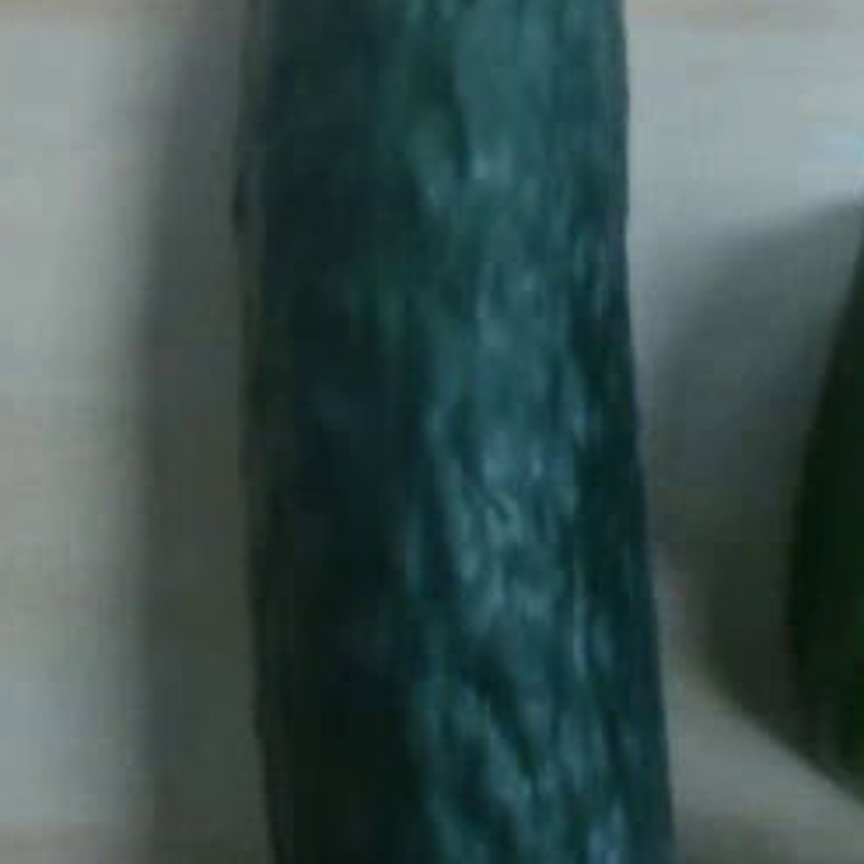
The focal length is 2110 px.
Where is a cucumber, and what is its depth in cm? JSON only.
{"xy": [463, 617], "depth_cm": 15.7}
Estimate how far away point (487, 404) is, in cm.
16.1
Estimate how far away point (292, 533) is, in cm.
16.7
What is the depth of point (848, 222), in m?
0.228
